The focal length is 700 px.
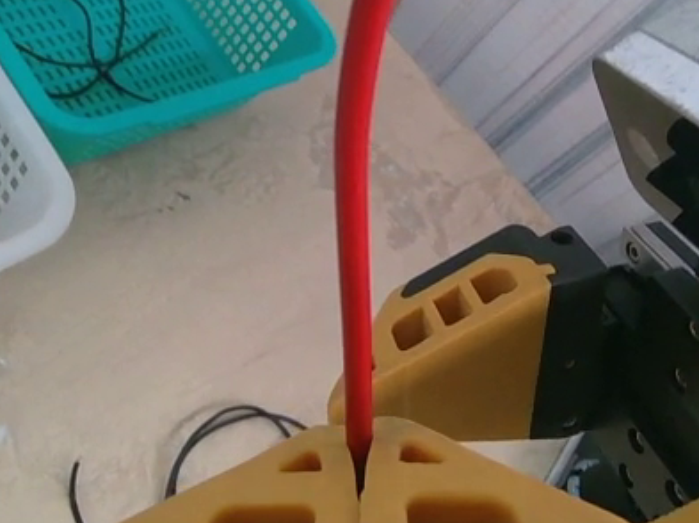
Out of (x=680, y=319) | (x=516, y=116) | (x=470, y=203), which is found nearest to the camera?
(x=680, y=319)

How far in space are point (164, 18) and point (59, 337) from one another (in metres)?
0.315

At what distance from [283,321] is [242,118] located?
194 mm

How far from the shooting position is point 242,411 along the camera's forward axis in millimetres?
497

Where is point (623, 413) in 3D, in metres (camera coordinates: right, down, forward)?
(0.074, 0.041, 0.189)

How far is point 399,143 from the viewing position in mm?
712

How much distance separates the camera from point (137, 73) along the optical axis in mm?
573

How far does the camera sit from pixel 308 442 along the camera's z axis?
8.7 cm

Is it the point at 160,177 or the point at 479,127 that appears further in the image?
the point at 479,127

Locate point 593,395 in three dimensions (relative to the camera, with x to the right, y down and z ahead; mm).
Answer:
(69, 38, 198)

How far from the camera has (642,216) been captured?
79.3 centimetres

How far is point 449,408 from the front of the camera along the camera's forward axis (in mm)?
182

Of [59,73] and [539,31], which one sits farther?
[539,31]

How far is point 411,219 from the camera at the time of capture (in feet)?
2.198

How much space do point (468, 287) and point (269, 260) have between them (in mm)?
400

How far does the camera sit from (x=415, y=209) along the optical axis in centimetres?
67.9

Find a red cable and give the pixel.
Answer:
(354, 116)

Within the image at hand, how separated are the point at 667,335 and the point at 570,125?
0.675m
